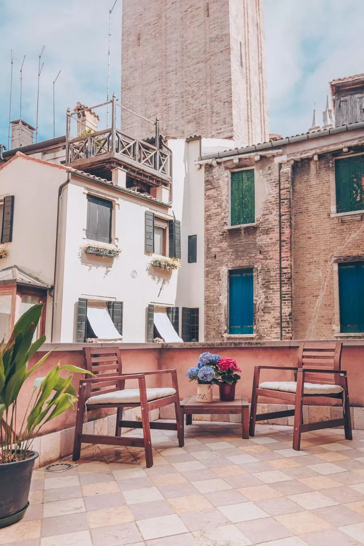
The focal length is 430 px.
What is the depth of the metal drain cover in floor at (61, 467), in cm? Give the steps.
Edge pixels: (45, 467), (73, 467)
Physical span ≈ 23.4 cm
Span in the image = 73 − 45 = 28 px
Distance = focal length × physical span / span in the image = 430 × 23.4 / 28 = 359.4 cm
